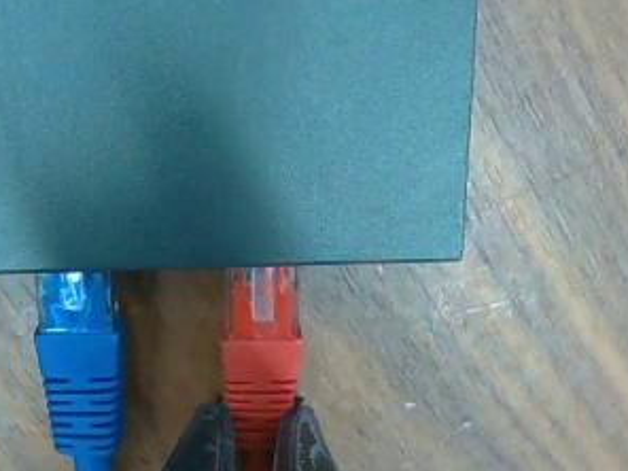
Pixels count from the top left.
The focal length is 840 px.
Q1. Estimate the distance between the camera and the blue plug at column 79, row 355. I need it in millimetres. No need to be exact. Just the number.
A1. 131

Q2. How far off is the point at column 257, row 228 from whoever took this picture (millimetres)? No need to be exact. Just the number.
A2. 119

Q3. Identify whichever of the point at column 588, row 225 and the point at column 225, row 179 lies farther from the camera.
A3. point at column 588, row 225

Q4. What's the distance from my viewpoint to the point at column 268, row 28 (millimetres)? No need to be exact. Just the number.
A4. 114

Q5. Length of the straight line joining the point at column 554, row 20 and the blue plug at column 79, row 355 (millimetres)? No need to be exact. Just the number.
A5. 95

